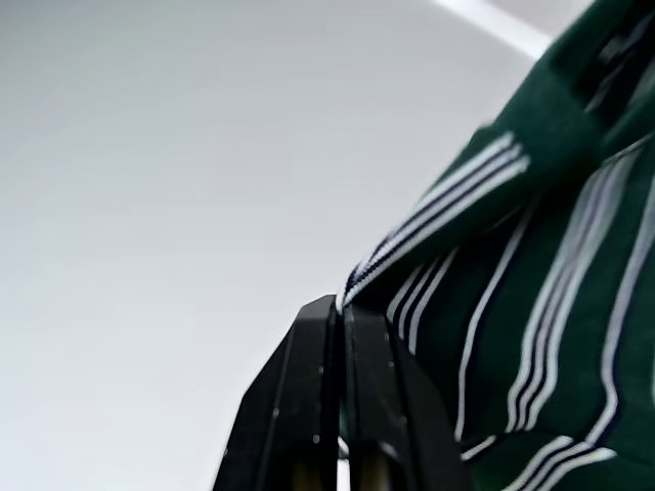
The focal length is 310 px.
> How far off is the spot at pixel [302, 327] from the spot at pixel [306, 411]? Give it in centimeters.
2.1
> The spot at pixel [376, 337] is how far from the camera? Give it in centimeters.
7.3
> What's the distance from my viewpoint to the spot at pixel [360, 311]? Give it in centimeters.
8.3
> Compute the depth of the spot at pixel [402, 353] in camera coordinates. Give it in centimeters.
6.9
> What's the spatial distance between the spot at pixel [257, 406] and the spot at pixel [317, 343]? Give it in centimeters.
1.9
